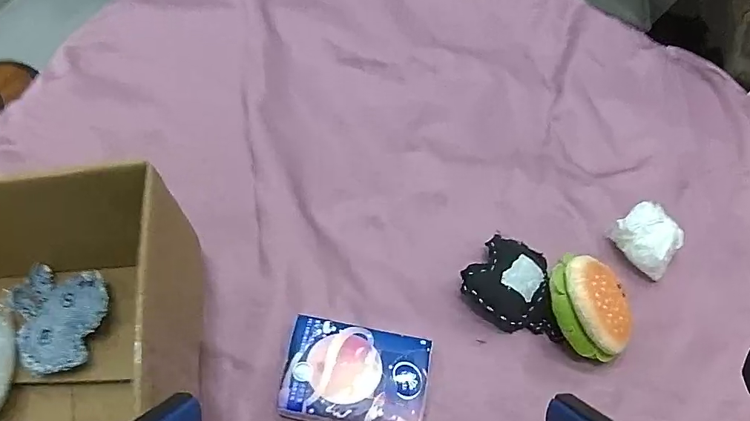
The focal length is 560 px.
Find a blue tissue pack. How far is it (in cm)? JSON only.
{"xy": [349, 376], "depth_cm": 27.0}
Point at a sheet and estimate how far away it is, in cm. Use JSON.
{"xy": [349, 102], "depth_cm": 37.6}
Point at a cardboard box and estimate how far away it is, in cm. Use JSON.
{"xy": [114, 219], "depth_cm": 25.9}
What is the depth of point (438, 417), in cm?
28.3
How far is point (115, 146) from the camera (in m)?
0.35
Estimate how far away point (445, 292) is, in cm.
31.9
